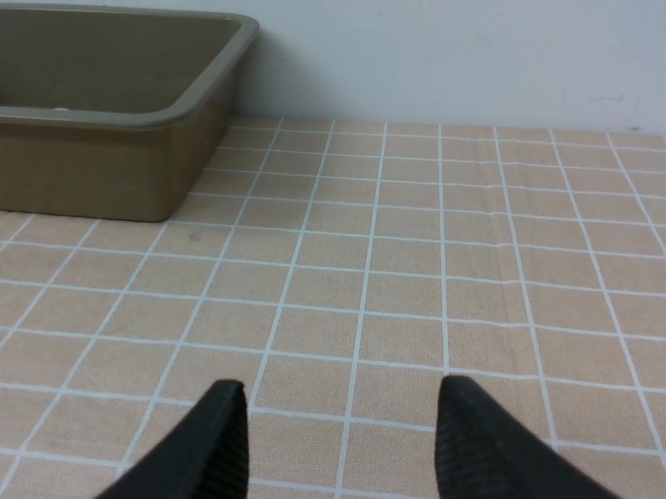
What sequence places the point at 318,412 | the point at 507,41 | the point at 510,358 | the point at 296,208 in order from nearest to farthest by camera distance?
the point at 318,412 → the point at 510,358 → the point at 296,208 → the point at 507,41

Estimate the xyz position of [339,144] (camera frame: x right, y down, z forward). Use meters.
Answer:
(0.006, -0.091, 0.544)

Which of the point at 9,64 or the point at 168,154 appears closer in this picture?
the point at 168,154

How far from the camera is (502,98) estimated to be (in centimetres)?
56.1

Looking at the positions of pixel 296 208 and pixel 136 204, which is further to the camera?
pixel 296 208

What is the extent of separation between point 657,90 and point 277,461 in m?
0.459

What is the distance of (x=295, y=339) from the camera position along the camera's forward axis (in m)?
0.346

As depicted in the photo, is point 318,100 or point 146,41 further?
point 318,100

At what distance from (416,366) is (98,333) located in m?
0.176

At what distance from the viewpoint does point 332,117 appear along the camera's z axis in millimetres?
587

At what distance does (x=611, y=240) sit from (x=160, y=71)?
0.392 metres

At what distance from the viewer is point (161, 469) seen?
84 mm

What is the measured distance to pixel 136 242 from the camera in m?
0.419

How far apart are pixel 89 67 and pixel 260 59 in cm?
15.2

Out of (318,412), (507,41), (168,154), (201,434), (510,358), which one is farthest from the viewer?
(507,41)

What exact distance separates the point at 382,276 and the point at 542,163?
0.206 meters

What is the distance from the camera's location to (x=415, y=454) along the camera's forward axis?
0.285m

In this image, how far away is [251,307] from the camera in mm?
367

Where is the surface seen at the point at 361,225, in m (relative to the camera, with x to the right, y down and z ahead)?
(0.020, -0.017, 0.440)

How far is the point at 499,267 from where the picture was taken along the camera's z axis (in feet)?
1.322

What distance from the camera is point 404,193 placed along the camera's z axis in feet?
1.566

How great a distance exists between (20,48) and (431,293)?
0.434 meters

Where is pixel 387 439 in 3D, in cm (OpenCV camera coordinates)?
(2.5, 8.9, 29.2)
